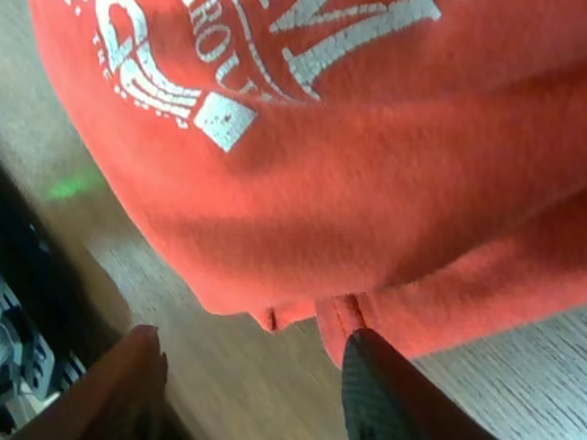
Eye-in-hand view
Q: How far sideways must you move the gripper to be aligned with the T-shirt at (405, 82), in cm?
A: right by 2.2 cm
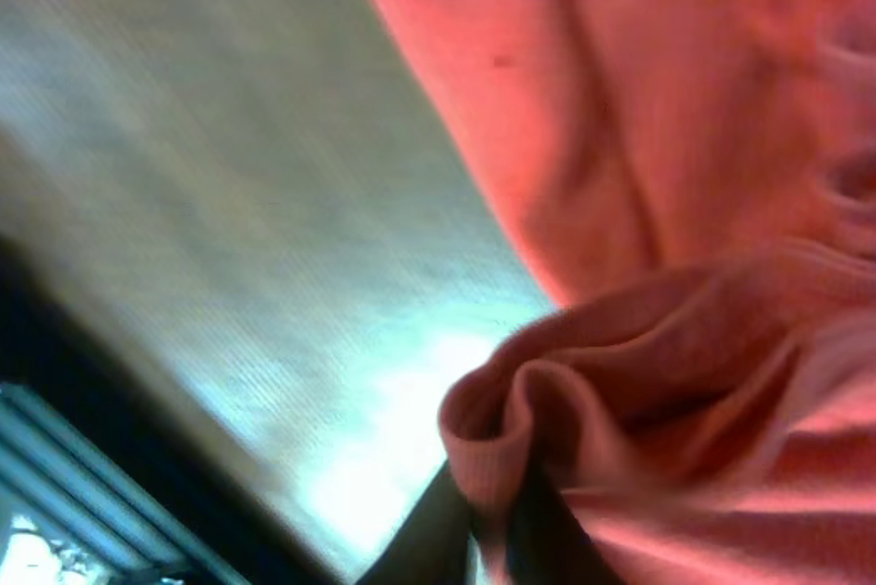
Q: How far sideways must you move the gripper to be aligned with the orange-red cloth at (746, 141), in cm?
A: right by 4.5 cm
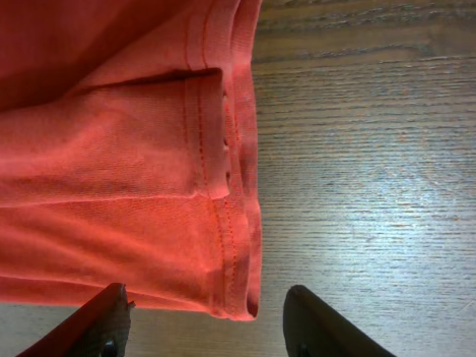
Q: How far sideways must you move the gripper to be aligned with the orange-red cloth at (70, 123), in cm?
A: left by 5.4 cm
